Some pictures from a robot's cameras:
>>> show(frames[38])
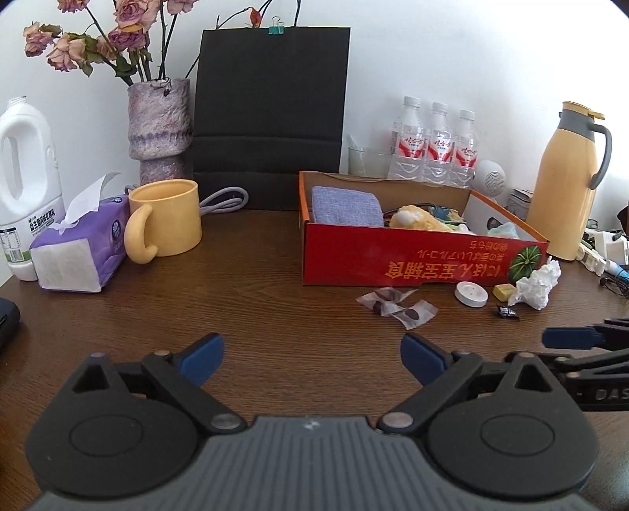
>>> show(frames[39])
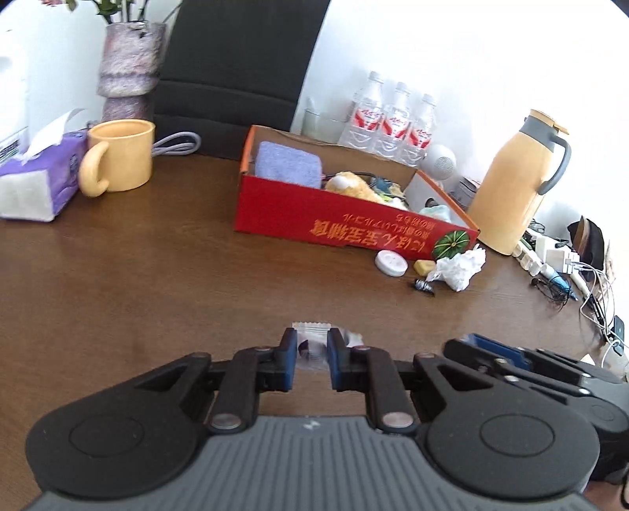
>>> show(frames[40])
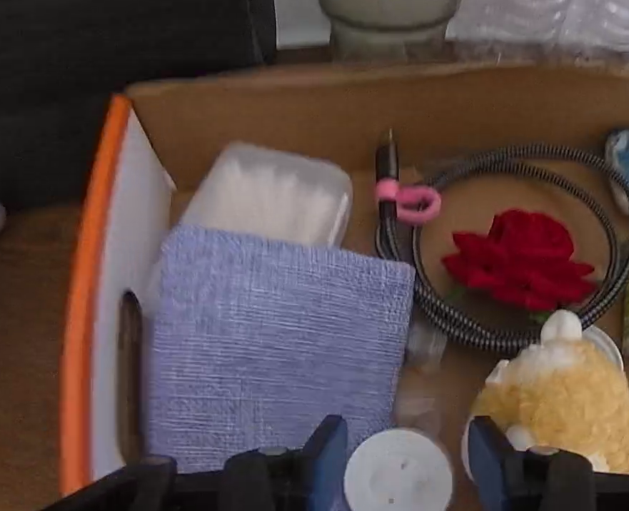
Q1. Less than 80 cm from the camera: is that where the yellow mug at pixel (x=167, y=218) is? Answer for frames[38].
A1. yes

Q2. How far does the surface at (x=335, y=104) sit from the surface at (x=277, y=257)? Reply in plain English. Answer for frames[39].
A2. It comes to 41.4 cm.

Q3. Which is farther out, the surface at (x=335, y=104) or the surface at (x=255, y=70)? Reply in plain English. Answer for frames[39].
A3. The farther one is the surface at (x=335, y=104).

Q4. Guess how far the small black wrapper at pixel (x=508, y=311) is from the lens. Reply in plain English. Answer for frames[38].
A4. 27.1 cm.

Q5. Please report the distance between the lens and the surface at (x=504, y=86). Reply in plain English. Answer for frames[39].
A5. The surface at (x=504, y=86) sits about 51.1 cm away.

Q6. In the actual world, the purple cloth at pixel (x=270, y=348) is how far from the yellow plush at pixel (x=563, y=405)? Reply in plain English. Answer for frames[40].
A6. Around 9.7 cm, point to point.

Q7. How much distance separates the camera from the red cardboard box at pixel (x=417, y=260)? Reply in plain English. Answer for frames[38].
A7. I'd estimate 29.6 cm.

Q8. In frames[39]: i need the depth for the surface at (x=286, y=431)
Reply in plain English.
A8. Around 5.6 cm.

